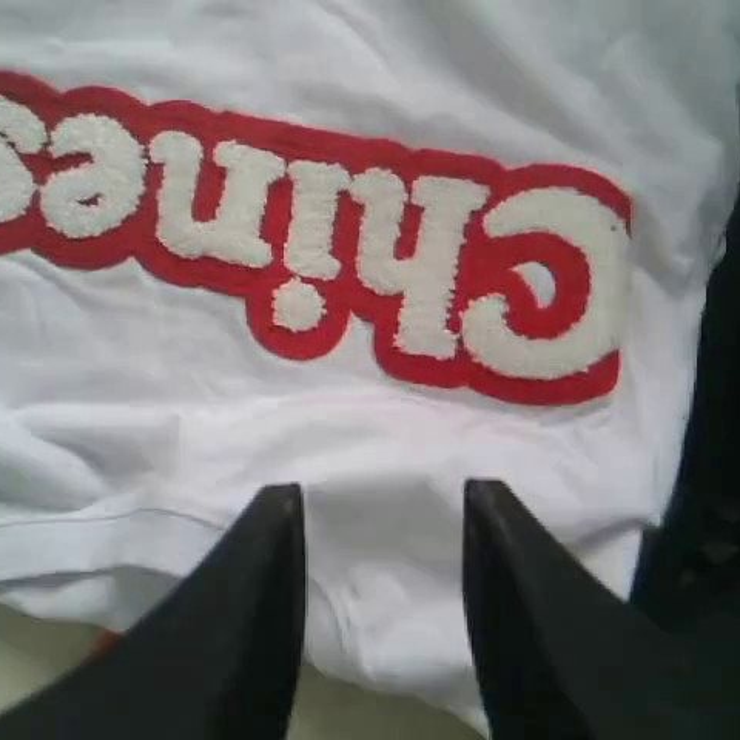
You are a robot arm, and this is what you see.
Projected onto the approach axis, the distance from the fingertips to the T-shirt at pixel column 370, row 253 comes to sixteen centimetres.
